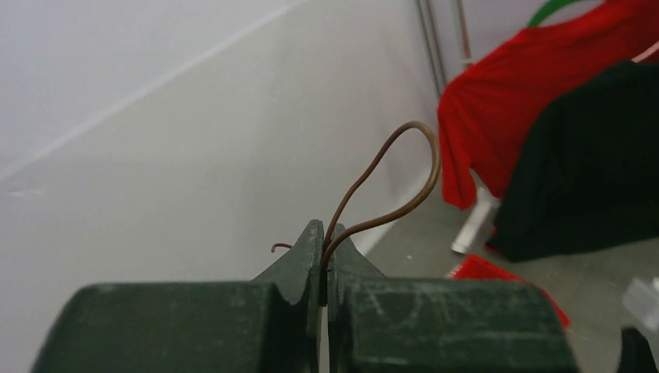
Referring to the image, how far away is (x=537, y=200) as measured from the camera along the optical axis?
1.881 ft

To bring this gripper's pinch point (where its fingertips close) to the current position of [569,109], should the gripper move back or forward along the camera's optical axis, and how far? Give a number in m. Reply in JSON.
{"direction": "forward", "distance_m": 0.306}

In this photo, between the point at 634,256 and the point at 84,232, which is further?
the point at 634,256

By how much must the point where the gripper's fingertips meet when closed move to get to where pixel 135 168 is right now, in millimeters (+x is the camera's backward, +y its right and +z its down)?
(-368, -298, -49)

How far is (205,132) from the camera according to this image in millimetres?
571

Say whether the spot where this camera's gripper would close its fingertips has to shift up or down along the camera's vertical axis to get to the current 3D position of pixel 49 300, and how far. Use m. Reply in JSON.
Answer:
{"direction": "down", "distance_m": 0.146}

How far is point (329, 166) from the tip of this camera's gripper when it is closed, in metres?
0.613

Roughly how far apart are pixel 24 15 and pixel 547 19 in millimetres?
709

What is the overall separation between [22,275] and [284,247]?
0.425 meters

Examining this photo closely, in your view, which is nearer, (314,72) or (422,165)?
(314,72)

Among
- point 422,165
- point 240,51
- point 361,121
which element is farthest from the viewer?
point 422,165

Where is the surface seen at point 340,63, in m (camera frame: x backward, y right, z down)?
(-0.712, 0.025, -0.266)

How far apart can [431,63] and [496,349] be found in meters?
0.955

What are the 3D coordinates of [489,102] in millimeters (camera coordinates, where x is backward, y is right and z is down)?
(-588, 282, -152)

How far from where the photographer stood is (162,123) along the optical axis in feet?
1.727

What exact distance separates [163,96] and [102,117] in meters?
0.089

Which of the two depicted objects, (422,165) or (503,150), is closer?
(503,150)

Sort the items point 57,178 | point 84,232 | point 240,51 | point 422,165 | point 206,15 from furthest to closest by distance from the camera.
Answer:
1. point 422,165
2. point 240,51
3. point 206,15
4. point 84,232
5. point 57,178

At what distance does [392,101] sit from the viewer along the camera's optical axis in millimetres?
838

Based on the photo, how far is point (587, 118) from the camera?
461 millimetres

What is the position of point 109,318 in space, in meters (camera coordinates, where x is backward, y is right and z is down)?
(-0.033, -0.022, 0.013)

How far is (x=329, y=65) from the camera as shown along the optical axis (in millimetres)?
695

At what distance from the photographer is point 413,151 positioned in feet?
3.076

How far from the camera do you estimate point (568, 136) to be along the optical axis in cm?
48.7

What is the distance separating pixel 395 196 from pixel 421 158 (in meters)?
0.141

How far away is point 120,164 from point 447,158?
1.886 feet

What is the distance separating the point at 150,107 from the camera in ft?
1.676
